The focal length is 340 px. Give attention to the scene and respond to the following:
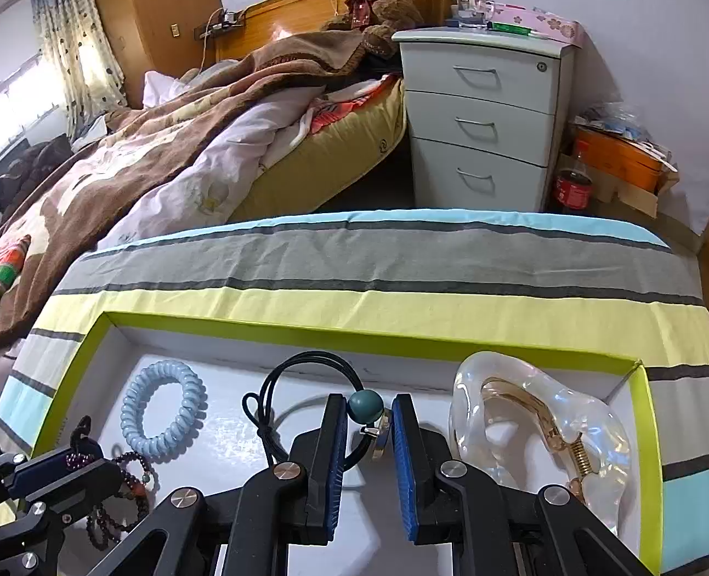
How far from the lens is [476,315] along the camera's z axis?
0.524ft

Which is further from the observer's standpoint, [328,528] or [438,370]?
[438,370]

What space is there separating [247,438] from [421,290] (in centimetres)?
11.4

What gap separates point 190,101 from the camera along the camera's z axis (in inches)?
38.15

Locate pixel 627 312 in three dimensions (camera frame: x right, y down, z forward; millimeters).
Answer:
(151, 9, 142)

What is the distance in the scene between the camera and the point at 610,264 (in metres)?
0.167

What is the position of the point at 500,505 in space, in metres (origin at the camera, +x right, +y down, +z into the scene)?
(0.032, 0.047, 0.058)

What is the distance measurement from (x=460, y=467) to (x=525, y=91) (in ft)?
2.558

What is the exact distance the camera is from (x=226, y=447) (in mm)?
130

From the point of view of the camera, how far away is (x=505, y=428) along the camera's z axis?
117 mm

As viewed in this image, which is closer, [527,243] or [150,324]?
[150,324]

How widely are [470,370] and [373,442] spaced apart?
0.051 m

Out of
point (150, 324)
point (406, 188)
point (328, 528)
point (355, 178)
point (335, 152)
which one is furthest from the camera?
point (406, 188)

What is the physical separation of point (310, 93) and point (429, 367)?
2.618 ft

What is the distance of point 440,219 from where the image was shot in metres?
0.213

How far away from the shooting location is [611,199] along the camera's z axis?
73.5 cm

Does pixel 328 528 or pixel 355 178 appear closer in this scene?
pixel 328 528

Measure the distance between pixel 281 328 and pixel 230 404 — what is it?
0.158 feet

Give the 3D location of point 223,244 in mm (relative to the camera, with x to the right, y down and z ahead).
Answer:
(-96, -33, 235)

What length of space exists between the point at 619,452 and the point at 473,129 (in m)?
0.827

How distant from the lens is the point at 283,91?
66.9cm

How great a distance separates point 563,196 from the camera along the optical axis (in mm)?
763

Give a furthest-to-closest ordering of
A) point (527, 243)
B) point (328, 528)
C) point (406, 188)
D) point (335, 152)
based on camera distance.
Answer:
point (406, 188), point (335, 152), point (527, 243), point (328, 528)
